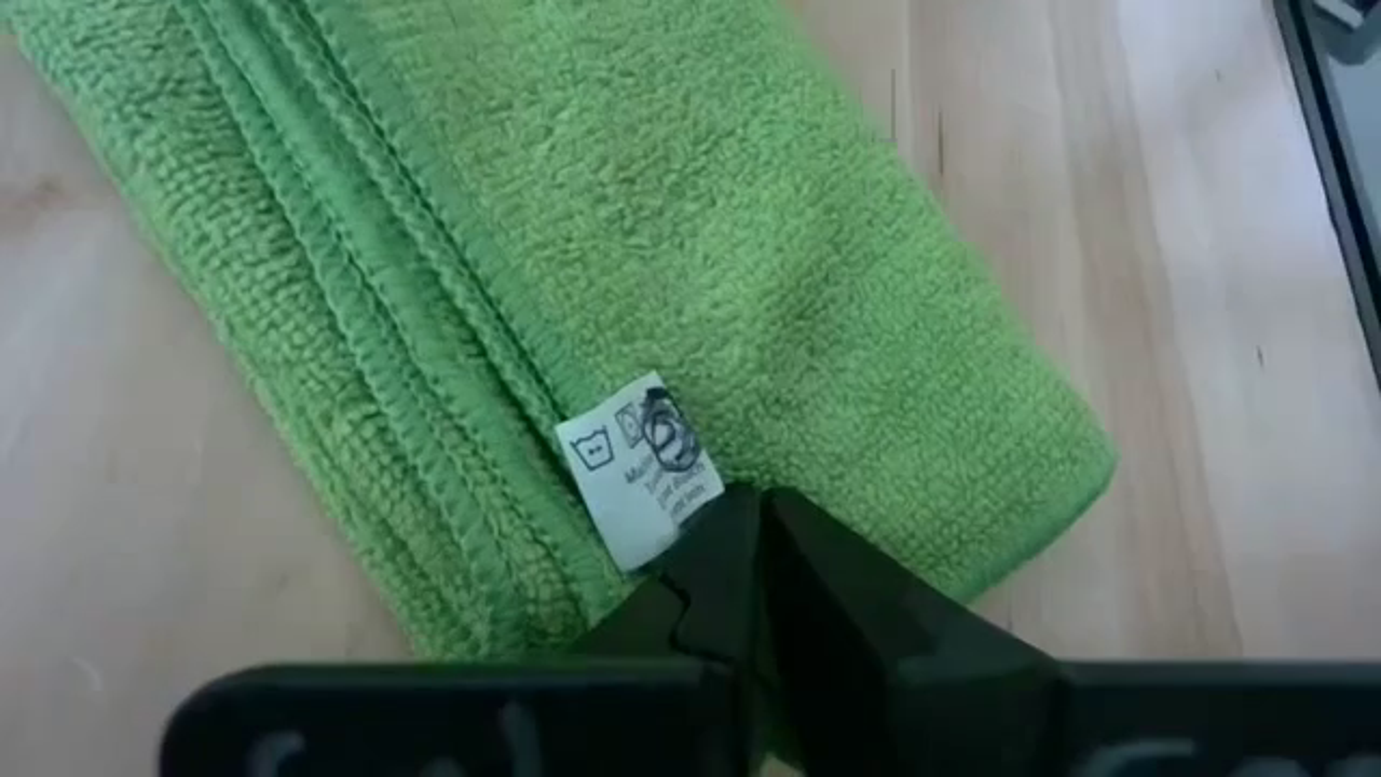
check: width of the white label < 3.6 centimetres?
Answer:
yes
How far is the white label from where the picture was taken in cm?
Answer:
Its depth is about 8.2 centimetres.
